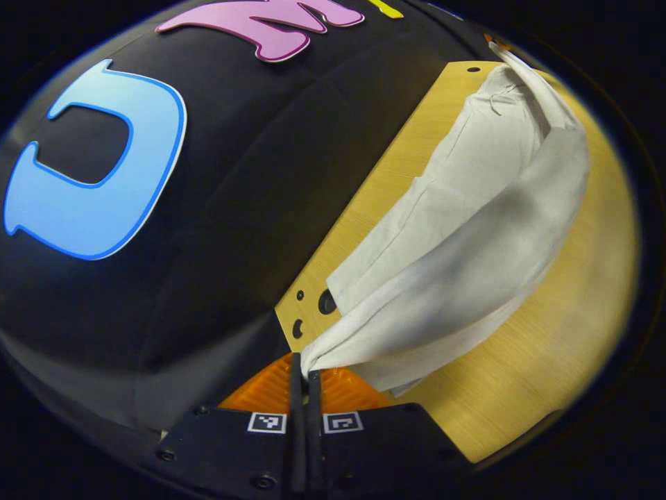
Operator: So how far away from us is the point at (314,111) in this picture? No need to be exact.
Robot: approximately 32 cm
Operator: hey which is further back, the point at (148,381) or the point at (451,383)
Robot: the point at (148,381)
Operator: Depth check: which is nearer the camera, the point at (263,319) or the point at (363,122)?
Robot: the point at (363,122)
Operator: camera to the point at (263,312) distance pls
No need to be exact.
Robot: approximately 54 cm
Operator: Camera distance of the point at (127,276)? No need to be exact.
Robot: approximately 25 cm
Operator: Taking depth into account, what's the distance between the point at (363,122) and the point at (148,381)? No need to be exact.
Robot: approximately 85 cm
